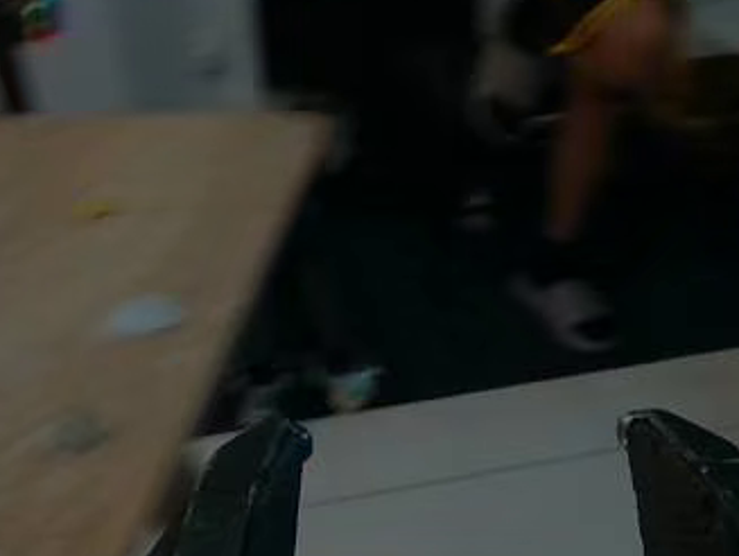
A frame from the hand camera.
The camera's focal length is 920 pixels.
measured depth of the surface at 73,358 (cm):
36.8
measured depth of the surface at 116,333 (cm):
38.0
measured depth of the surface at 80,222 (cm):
47.4
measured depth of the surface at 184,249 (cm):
43.8
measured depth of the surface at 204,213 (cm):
46.9
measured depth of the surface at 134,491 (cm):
30.0
